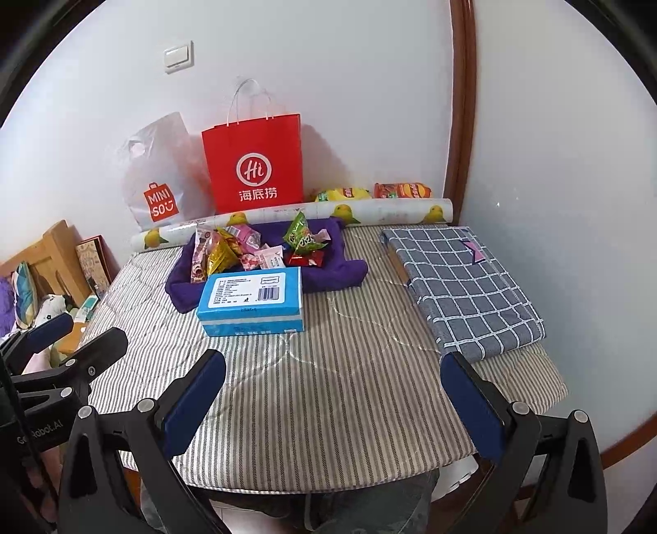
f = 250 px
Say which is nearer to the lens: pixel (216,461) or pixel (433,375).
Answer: pixel (216,461)
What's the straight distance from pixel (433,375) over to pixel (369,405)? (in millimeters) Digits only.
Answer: 98
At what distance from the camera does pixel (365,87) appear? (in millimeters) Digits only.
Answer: 534
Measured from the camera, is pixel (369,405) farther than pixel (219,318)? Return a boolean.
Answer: False
